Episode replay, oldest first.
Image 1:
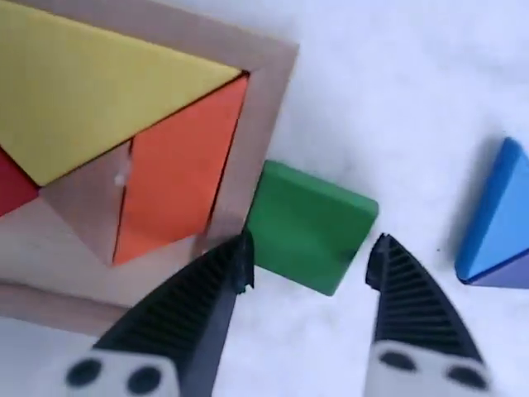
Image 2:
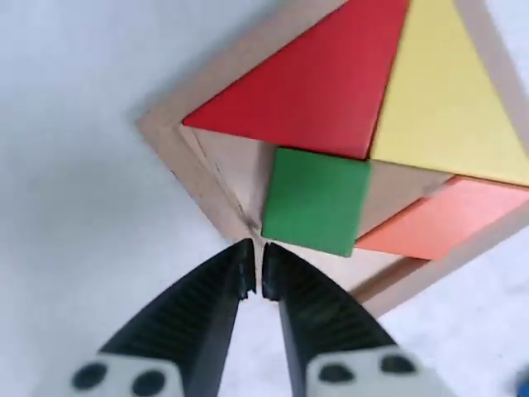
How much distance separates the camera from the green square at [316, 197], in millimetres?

145 mm.

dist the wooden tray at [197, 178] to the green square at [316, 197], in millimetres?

48 mm.

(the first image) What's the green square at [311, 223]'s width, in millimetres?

39 mm.

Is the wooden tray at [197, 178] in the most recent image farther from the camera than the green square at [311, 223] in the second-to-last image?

Yep.

